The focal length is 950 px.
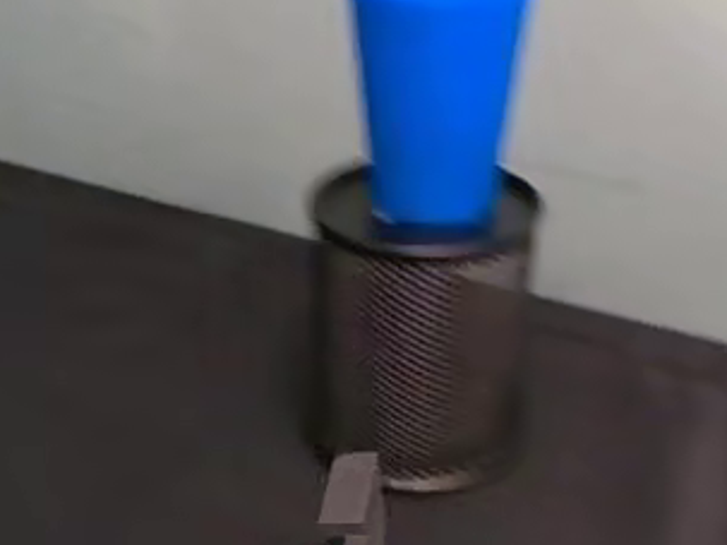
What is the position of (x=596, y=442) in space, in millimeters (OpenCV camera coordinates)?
(91, 67, 369)

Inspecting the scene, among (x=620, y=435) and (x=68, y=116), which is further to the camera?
(x=68, y=116)

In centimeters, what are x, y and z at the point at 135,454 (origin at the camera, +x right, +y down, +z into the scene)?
(-8.3, 6.7, 37.7)

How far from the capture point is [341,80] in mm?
787

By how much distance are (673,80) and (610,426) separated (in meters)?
0.346

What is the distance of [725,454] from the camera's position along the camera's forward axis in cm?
35.9

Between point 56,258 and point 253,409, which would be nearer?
point 253,409

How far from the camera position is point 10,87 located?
1005mm

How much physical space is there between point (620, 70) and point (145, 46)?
1.480 feet

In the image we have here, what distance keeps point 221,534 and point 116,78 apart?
26.31 inches

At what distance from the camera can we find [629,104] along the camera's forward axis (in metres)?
0.663

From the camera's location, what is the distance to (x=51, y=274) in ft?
1.625

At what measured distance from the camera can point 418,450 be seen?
0.336m

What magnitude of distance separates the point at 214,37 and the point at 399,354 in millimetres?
588

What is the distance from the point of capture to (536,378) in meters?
0.408

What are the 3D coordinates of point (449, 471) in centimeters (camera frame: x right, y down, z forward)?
(3.1, 7.0, 34.2)

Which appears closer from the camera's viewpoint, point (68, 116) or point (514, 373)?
point (514, 373)

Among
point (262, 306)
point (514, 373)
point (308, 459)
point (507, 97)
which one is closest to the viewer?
point (507, 97)

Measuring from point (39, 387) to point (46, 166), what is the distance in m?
0.665

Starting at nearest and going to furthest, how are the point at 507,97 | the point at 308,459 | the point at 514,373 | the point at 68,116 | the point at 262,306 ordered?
the point at 507,97, the point at 514,373, the point at 308,459, the point at 262,306, the point at 68,116

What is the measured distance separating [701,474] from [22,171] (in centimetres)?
44.0

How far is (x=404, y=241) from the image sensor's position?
308mm

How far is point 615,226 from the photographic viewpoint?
713 mm
